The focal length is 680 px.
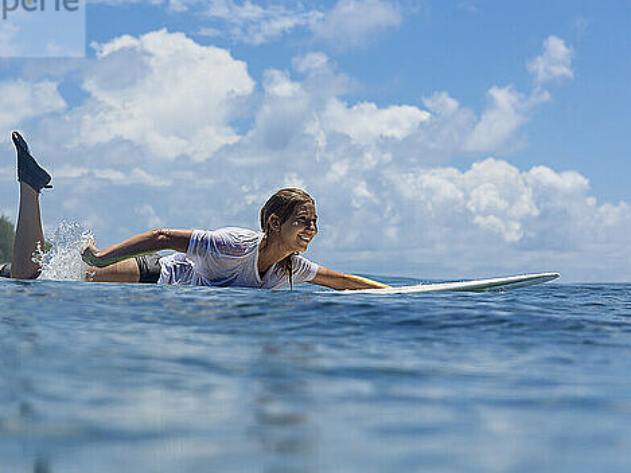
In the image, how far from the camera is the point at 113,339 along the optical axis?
321 cm

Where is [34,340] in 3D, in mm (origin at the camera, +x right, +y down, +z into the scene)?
(-1275, 473, 3025)

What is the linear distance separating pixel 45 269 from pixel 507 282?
4.96 metres

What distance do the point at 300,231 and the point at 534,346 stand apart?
249cm

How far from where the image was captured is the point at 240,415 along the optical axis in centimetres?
198

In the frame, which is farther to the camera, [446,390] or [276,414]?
[446,390]

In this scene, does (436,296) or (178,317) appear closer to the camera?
(178,317)

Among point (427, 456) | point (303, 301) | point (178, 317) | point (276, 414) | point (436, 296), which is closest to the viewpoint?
point (427, 456)

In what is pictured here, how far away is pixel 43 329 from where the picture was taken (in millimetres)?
3336

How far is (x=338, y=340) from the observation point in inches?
135

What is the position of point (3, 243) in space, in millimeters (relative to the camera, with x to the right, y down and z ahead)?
(-12424, 298, 26451)

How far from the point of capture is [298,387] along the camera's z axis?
236 cm

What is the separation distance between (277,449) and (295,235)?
3942 millimetres

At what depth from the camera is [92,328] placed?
3490 millimetres

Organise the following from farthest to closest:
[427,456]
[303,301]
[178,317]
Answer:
[303,301] > [178,317] > [427,456]

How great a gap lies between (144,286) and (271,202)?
50.6 inches

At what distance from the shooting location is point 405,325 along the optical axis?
4.06 meters

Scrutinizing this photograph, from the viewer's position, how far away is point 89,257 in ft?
18.6

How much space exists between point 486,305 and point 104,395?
3.69m

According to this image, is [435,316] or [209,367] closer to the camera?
[209,367]

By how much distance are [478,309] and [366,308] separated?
87cm

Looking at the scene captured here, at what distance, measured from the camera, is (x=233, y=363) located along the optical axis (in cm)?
275

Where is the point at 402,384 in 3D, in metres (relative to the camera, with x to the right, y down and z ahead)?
(0.32, 0.54, 2.49)
